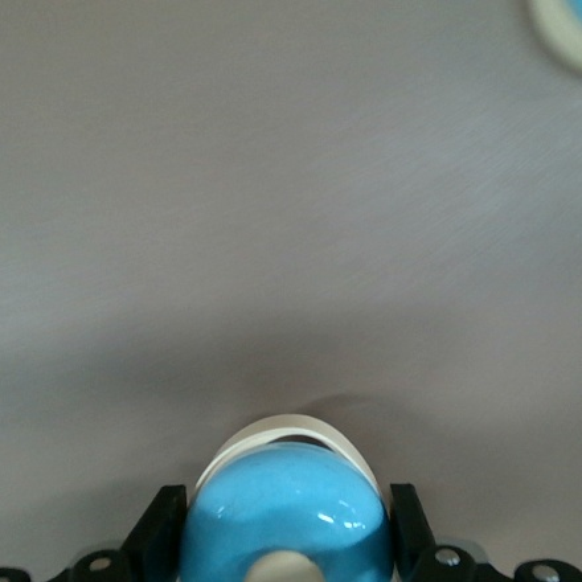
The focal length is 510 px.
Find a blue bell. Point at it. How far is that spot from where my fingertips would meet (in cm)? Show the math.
Where the fingertips would meet: pixel (286, 505), depth ≈ 16.4 cm
Blue bell: pixel (286, 541), depth ≈ 11.8 cm
Forward = object depth - fingertip depth = 11.8 - 16.4 = -4.6 cm
Right of the fingertips ≈ 0.3 cm
Down from the fingertips ≈ -0.8 cm
Total distance = √(forward² + right² + down²) = √((-4.6)² + 0.3² + (-0.8)²) = 4.7 cm
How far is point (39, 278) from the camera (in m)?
0.18
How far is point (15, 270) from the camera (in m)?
0.18
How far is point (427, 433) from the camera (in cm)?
18.2
